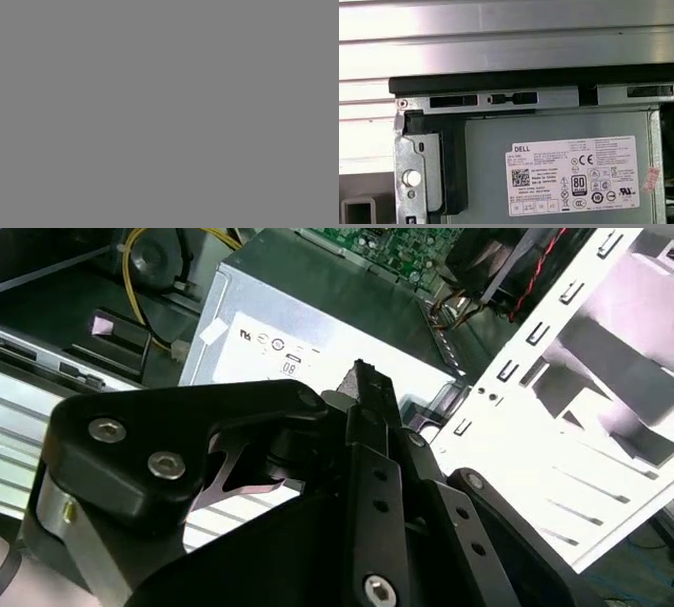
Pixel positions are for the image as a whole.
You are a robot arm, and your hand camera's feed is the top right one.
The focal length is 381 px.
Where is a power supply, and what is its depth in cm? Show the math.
Location: (551, 185)
Edges: (467, 183), (654, 172)
Span in pixels = √((654 - 467)² + (183 - 172)²) = 187 px
Actual span ≈ 11.0 cm
Distance from the camera = focal length · actual span / span in pixels = 381 · 11.0 / 187 = 22.4 cm
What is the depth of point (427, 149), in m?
0.210
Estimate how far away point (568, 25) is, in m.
0.386
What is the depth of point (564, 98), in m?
0.215
